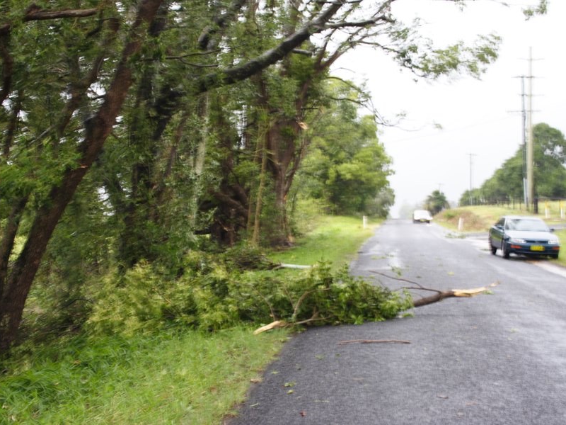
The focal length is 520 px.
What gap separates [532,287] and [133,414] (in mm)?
9755

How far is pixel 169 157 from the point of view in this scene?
38.9ft

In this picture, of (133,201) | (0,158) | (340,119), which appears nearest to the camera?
(0,158)

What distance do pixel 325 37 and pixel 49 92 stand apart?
12280mm

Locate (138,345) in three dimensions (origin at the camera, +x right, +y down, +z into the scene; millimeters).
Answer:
(-2011, 1846, 7354)

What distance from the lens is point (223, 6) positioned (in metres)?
9.96

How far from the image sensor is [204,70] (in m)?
10.3

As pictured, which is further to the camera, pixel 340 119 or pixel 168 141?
pixel 340 119

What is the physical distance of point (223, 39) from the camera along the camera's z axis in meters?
11.3

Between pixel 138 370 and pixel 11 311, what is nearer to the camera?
pixel 138 370

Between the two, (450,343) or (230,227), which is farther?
(230,227)

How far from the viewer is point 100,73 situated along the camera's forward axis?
8276 mm

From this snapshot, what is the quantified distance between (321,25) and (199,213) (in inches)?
245

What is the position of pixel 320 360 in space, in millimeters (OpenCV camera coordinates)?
(467, 1824, 6443)

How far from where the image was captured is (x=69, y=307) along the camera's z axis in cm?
955

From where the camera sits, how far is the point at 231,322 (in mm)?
8627

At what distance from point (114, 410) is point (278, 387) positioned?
165 cm

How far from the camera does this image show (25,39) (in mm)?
6815

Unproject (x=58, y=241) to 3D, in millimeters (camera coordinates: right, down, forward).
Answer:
(-3926, 501, 9282)

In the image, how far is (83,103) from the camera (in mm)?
7793

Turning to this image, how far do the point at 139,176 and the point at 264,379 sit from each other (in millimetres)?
6408

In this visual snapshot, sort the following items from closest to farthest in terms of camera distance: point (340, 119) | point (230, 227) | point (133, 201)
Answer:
point (133, 201) < point (230, 227) < point (340, 119)

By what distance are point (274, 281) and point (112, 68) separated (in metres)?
4.41
